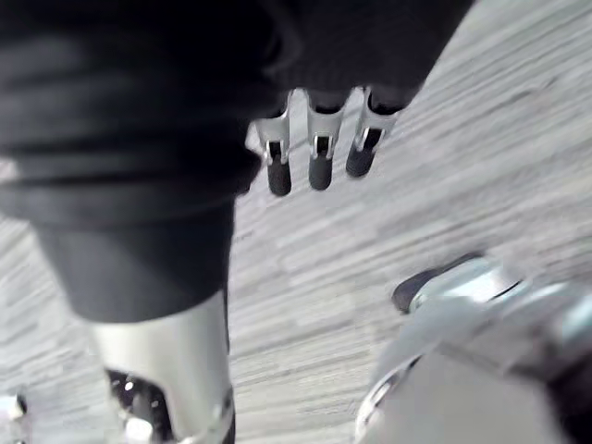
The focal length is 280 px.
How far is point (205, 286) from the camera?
2.84 inches

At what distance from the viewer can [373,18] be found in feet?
0.185

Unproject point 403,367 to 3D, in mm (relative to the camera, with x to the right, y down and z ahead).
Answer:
(77, 91, 188)

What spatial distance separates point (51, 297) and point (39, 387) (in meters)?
0.462

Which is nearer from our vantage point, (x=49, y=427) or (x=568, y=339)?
(x=568, y=339)

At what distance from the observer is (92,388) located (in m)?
0.859

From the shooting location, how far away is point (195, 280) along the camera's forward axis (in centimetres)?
6.8

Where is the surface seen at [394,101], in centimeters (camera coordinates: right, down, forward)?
(3.4, -4.3, 9.1)

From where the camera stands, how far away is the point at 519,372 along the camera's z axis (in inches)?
4.57

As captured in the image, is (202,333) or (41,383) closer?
(202,333)

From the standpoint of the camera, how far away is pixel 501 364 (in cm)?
12.5

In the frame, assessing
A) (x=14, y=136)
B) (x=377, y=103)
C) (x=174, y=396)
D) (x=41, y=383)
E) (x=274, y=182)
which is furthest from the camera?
(x=41, y=383)

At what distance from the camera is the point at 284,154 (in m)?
0.144

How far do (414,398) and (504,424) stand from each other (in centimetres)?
4.6

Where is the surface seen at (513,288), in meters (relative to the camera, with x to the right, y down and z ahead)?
(0.220, 0.054, 0.272)

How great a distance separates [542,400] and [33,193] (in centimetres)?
16.3

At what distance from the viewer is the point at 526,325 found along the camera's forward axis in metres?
0.144

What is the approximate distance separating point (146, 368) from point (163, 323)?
13mm

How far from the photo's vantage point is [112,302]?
64mm

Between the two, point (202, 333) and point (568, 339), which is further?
point (568, 339)

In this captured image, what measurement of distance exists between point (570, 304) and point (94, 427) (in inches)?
48.43

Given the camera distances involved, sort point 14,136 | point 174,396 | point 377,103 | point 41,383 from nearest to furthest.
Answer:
point 14,136 → point 174,396 → point 377,103 → point 41,383
